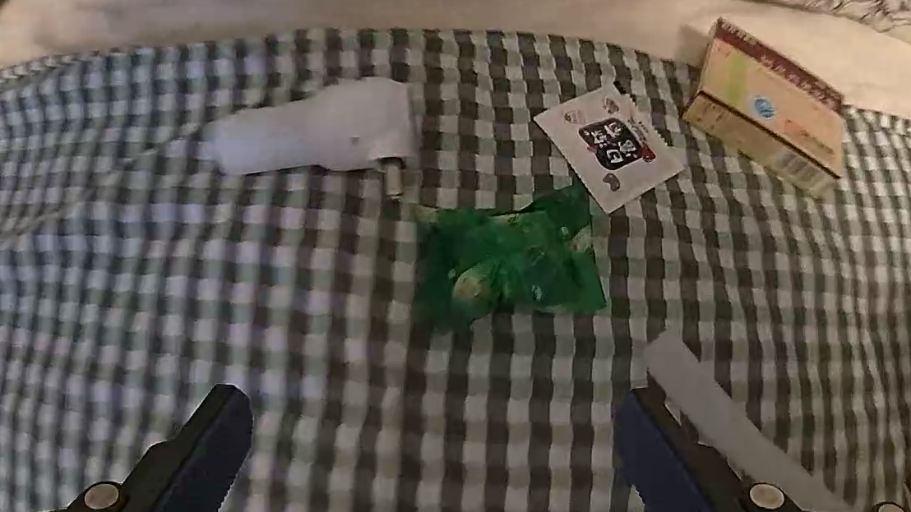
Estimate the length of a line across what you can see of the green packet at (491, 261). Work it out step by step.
Real size ~ 8.1 cm
Endpoints: (417, 273), (591, 247)
Size in the image = sqrt((591 - 417)**2 + (273 - 247)**2) = 176 px
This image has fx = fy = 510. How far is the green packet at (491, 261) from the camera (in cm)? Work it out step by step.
Depth = focal length * real size / size in the image = 510 * 8.1 / 176 = 23.5 cm
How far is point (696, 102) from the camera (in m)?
0.244
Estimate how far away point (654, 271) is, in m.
0.228
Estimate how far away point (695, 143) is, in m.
0.253
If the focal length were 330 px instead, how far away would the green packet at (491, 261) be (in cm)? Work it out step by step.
Depth = focal length * real size / size in the image = 330 * 8.1 / 176 = 15.2 cm
